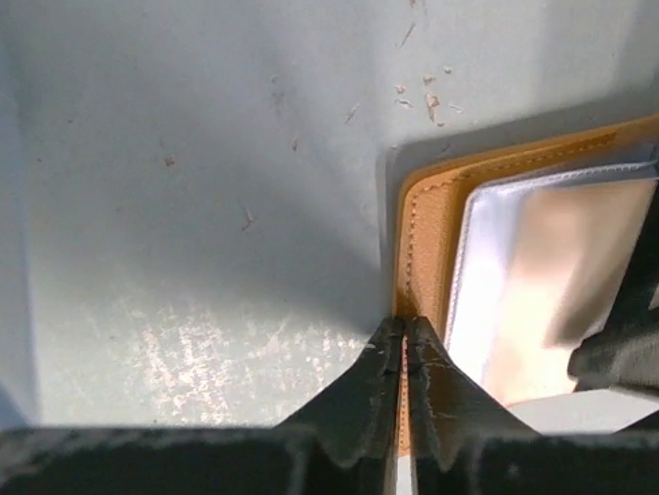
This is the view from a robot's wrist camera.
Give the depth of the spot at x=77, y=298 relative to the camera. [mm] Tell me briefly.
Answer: Maybe 112 mm.
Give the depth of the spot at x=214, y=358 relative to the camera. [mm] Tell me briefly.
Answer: Maybe 133 mm.
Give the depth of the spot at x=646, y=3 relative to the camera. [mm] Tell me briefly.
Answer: Maybe 121 mm.
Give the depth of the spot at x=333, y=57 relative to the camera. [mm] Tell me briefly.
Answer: Maybe 103 mm.
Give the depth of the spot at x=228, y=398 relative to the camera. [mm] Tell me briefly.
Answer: Maybe 142 mm.
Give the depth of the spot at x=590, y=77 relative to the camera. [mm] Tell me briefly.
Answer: Maybe 127 mm.
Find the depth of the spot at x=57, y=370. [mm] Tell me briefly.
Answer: The depth is 119 mm.
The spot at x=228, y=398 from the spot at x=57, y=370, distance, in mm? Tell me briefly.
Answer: Straight line: 39 mm.
